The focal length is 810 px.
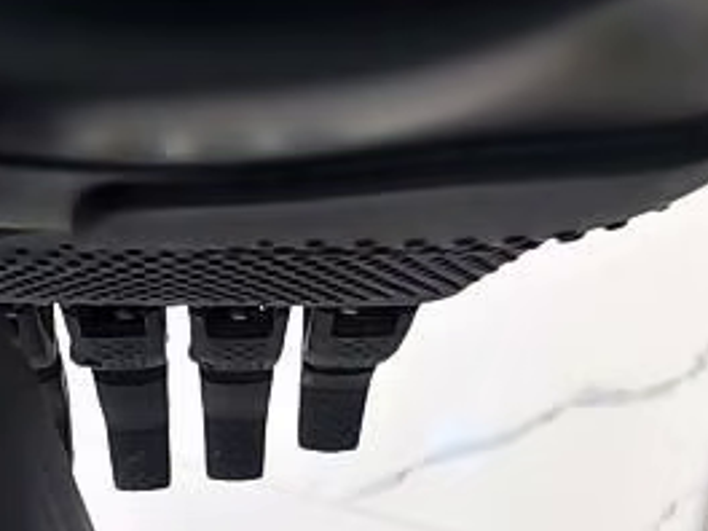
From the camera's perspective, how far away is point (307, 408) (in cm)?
18.4

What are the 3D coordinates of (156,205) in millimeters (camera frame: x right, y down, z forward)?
(-16, -5, 64)

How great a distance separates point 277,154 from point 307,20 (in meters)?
0.011

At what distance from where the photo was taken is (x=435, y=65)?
2.26 inches

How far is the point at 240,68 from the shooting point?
5.4 cm

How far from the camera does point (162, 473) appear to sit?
0.187 metres

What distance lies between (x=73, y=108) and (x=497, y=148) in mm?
31

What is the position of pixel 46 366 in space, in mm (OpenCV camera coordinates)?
(-55, 17, 137)

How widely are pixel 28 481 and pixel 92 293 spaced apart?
3.5cm

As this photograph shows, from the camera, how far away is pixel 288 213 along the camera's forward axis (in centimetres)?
6.9

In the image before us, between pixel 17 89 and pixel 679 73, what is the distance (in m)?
0.045

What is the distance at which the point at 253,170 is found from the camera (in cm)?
6.4

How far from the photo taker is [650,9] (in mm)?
58

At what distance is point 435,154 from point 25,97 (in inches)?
1.18

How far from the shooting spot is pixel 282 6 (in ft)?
0.171

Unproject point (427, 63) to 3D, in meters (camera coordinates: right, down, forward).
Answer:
(0.004, -0.013, 0.057)

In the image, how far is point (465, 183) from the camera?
6.7cm
